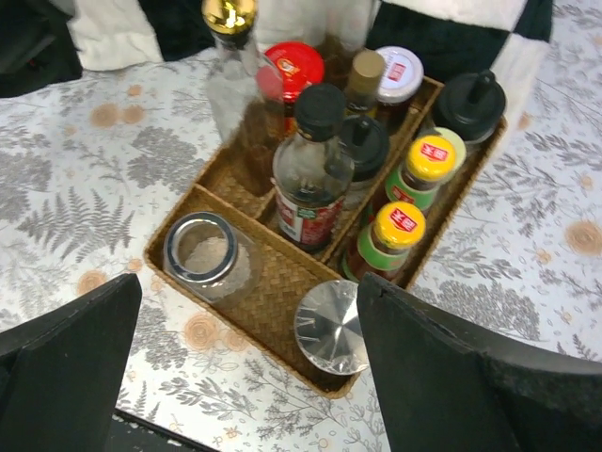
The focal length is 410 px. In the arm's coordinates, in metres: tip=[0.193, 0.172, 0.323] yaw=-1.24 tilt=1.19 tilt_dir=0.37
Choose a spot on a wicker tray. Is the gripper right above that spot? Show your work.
Wicker tray: at (260, 317)
Spot straight below the gripper: (280, 334)
Offset right in the picture ≈ -0.022 m
Offset up in the picture ≈ 0.019 m
Picture right, in the arm's axes = (cos(yaw), sin(yaw)) = (cos(-1.24), sin(-1.24)) = (0.325, -0.946)
Picture up, in the arm's axes = (-sin(yaw), cos(yaw)) = (0.946, 0.325)
Move = offset right × picture right + offset up × picture up = -0.022 × (0.325, -0.946) + 0.019 × (0.946, 0.325) = (0.011, 0.027) m
Target = tip + move = (0.193, 0.172) + (0.011, 0.027) = (0.204, 0.199) m
Distance to move = √(0.011² + 0.027²) = 0.029 m
Lined up (within 0.02 m)? 0.029 ≥ 0.02, so no
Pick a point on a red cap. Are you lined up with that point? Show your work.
Red cap: at (298, 61)
Spot straight below the gripper: (280, 334)
Offset right in the picture ≈ 0.031 m
Offset up in the picture ≈ 0.246 m
Picture right, in the arm's axes = (cos(yaw), sin(yaw)) = (cos(-1.24), sin(-1.24)) = (0.325, -0.946)
Picture up, in the arm's axes = (-sin(yaw), cos(yaw)) = (0.946, 0.325)
Move = offset right × picture right + offset up × picture up = 0.031 × (0.325, -0.946) + 0.246 × (0.946, 0.325) = (0.243, 0.051) m
Target = tip + move = (0.193, 0.172) + (0.243, 0.051) = (0.436, 0.223) m
Distance to move = √(0.243² + 0.051²) = 0.248 m
Lined up (within 0.02 m)? 0.248 ≥ 0.02, so no
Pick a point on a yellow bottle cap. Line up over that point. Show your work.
Yellow bottle cap: at (398, 226)
Spot straight below the gripper: (280, 334)
Offset right in the picture ≈ 0.090 m
Offset up in the picture ≈ 0.060 m
Picture right, in the arm's axes = (cos(yaw), sin(yaw)) = (cos(-1.24), sin(-1.24)) = (0.325, -0.946)
Picture up, in the arm's axes = (-sin(yaw), cos(yaw)) = (0.946, 0.325)
Move = offset right × picture right + offset up × picture up = 0.090 × (0.325, -0.946) + 0.060 × (0.946, 0.325) = (0.086, -0.066) m
Target = tip + move = (0.193, 0.172) + (0.086, -0.066) = (0.279, 0.106) m
Distance to move = √(0.086² + (-0.066)²) = 0.108 m
Lined up to begin with (within 0.02 m)? 0.108 ≥ 0.02, so no
